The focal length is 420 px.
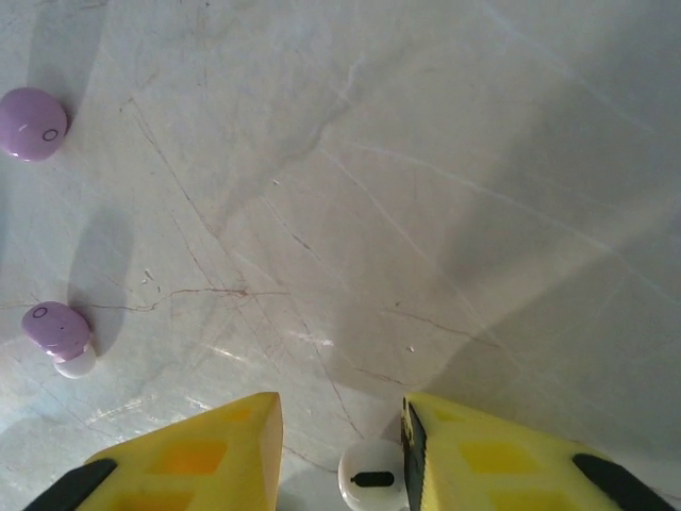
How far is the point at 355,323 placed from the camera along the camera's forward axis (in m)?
0.10

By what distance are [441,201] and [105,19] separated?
0.315ft

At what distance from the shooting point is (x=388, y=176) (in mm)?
83

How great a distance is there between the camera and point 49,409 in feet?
0.56

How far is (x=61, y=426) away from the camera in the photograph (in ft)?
0.56

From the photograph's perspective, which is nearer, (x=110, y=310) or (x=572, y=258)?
(x=572, y=258)

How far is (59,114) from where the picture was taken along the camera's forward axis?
11.6 centimetres

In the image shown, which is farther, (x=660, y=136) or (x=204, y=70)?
(x=204, y=70)

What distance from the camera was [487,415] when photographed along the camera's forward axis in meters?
0.08

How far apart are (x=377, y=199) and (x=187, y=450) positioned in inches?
2.27

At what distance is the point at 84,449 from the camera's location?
0.17m

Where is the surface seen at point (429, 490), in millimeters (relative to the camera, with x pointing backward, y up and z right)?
(-70, -39, 16)

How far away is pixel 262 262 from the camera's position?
10.3 cm

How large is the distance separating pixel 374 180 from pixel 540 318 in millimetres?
41

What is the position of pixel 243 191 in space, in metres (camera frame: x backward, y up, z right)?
(-0.100, 0.016, -0.022)

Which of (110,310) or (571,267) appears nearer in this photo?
(571,267)

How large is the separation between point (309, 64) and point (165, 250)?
0.213ft

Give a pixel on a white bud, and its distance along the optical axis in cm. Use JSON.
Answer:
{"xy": [375, 480], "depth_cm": 9.3}
